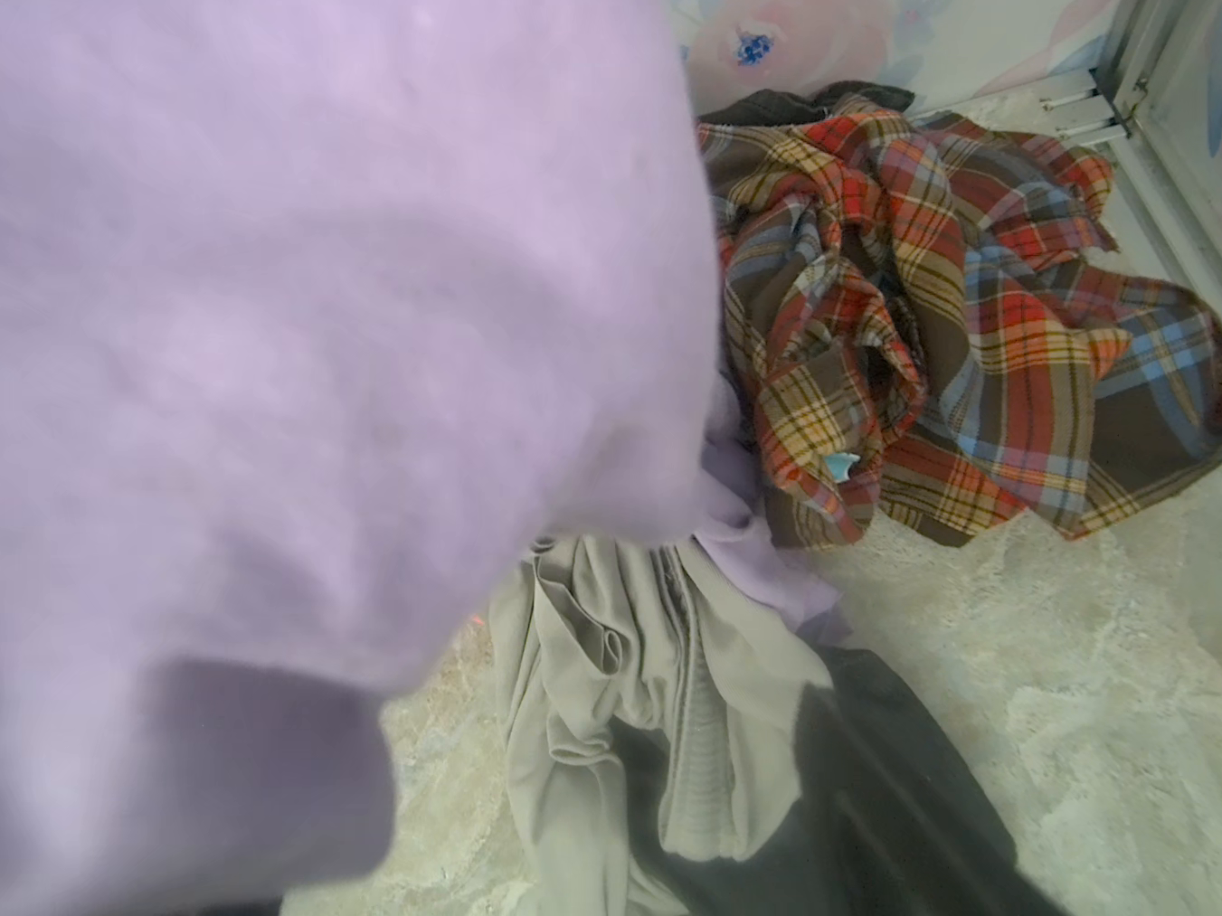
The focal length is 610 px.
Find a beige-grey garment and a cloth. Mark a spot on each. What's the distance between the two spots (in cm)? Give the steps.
Beige-grey garment: pixel (628, 636), depth ≈ 28.8 cm
Cloth: pixel (935, 345), depth ≈ 28.8 cm
Difference in the image plane ≈ 19.5 cm
Depth difference = 28.8 - 28.8 = 0.0 cm
Total distance = √(difference in the image plane² + depth difference²) = √(19.5² + 0.0²) = 19.5 cm
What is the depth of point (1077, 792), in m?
0.29
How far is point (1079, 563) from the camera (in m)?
0.32
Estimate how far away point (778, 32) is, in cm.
44.9
